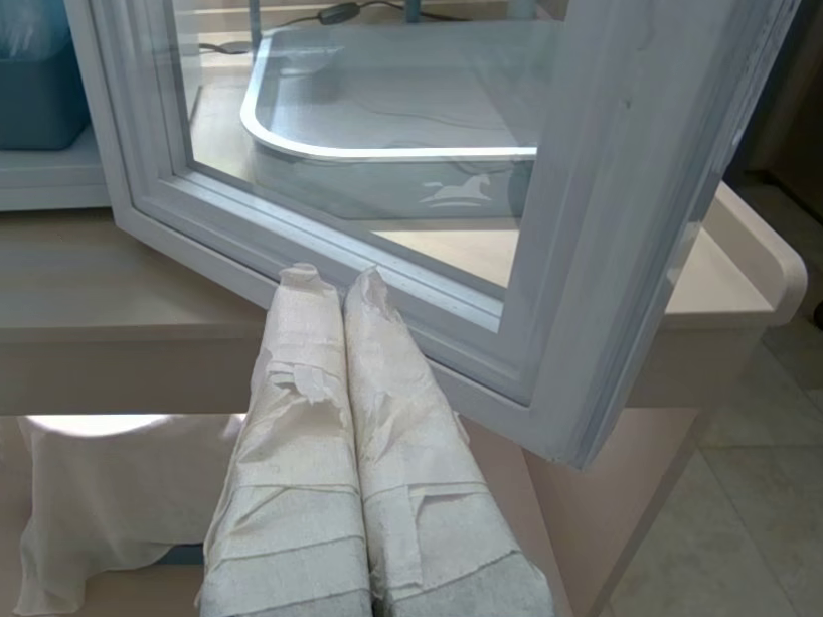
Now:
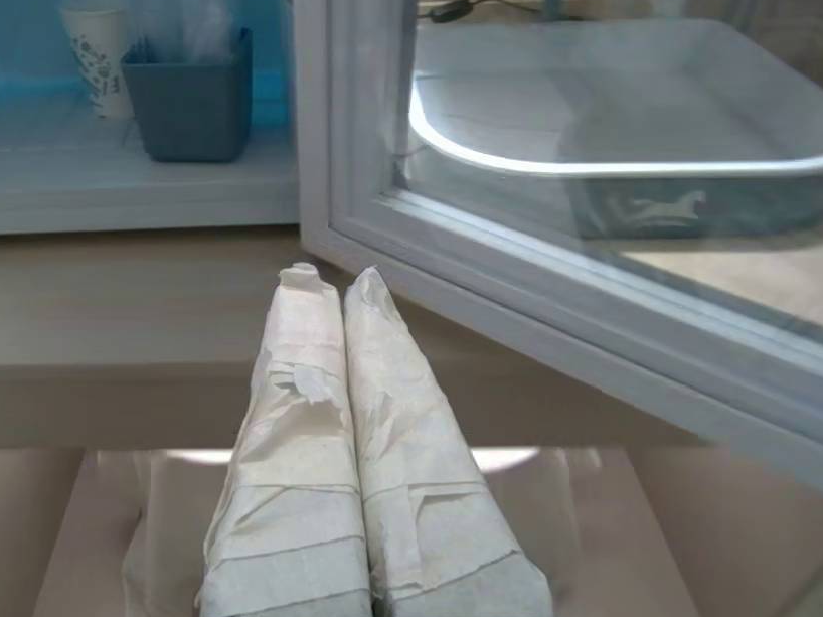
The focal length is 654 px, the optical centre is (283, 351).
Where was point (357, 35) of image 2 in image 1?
[118, 33]
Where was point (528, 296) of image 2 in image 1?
[277, 264]
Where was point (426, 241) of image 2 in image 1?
[207, 218]
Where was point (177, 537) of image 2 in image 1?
[63, 510]
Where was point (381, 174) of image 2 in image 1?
[170, 161]
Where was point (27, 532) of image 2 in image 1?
out of view
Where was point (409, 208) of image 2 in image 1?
[194, 189]
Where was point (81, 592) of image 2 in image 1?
out of view
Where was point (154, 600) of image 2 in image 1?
[46, 570]
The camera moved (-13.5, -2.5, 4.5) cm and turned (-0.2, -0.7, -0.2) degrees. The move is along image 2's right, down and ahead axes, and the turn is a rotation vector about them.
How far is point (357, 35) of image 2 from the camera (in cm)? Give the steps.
In image 1: (118, 33)
Lens distortion: small
Corrected for the turn = (118, 33) rotated by (0.2, 0.7, 0.2) degrees = (127, 31)
Disparity in x = 127 − 357 = -230 px
Pixels from centre = 127 − 283 = -156 px
Depth = (focal length × move right − pixels from centre × move ahead) ÷ disparity = (654 × (-13.5) − (-156) × 4.5) ÷ (-230) = (-8829 − (-702)) ÷ (-230) = -8127 ÷ (-230) = 35.3 cm
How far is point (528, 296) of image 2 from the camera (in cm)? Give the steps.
In image 1: (277, 264)
Lens distortion: small
Corrected for the turn = (277, 264) rotated by (0.2, 0.7, 0.2) degrees = (285, 262)
Disparity in x = 285 − 528 = -243 px
Pixels from centre = 285 − 283 = 2 px
Depth = (focal length × move right − pixels from centre × move ahead) ÷ disparity = (654 × (-13.5) − 2 × 4.5) ÷ (-243) = (-8829 − 9) ÷ (-243) = -8838 ÷ (-243) = 36.4 cm
